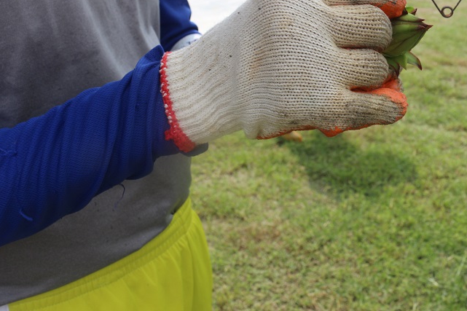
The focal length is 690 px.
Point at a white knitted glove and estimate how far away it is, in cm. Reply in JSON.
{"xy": [288, 63], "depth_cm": 43.2}
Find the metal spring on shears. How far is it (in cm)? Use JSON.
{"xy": [447, 7], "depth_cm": 54.0}
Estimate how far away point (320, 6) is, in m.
0.44
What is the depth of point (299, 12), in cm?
43.5
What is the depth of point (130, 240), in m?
0.54
